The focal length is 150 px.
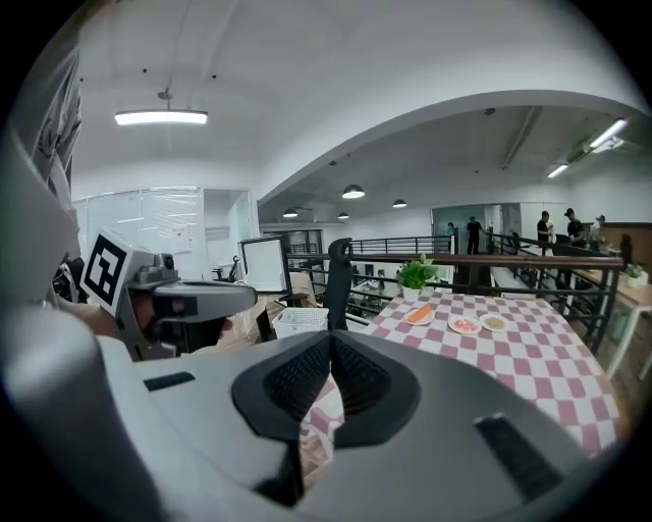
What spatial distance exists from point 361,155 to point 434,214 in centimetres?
361.6

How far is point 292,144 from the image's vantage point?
201.3cm

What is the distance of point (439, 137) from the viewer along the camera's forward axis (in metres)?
2.69

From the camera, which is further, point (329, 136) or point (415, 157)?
point (415, 157)

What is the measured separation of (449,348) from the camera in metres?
0.43

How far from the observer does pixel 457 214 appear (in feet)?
14.80

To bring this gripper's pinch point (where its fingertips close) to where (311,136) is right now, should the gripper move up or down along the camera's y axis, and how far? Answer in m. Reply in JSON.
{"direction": "up", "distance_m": 1.659}

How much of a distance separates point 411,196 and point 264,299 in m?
6.17

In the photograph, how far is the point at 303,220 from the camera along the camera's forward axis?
6.22 metres

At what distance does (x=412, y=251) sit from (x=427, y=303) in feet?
20.27

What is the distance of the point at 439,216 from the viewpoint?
5.03m

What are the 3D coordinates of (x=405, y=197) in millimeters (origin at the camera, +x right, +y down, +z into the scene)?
(2996, -2384, 5461)

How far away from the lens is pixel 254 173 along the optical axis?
2886mm

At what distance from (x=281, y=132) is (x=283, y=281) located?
8.843ft

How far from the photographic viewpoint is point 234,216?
316.8 cm

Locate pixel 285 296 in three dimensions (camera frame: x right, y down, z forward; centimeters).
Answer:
(-39.1, 34.0, 129.6)

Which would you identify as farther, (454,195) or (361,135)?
(454,195)

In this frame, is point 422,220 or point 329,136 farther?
point 422,220

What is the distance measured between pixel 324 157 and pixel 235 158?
2284 mm

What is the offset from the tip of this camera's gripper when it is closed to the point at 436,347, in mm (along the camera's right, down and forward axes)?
(404, 282, 348)

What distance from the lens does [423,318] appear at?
642 mm

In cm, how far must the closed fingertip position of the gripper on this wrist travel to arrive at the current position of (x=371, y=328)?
64.4

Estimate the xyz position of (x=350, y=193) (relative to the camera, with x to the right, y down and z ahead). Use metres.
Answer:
(0.483, -1.494, 3.375)

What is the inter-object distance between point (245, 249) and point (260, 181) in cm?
249.4

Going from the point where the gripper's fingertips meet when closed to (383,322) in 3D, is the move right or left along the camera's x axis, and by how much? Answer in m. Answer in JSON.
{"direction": "right", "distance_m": 0.266}

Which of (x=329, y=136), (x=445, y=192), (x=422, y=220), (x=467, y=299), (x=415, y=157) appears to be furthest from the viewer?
(x=422, y=220)

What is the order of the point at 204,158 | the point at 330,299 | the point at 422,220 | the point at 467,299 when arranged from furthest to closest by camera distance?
the point at 422,220 → the point at 204,158 → the point at 330,299 → the point at 467,299
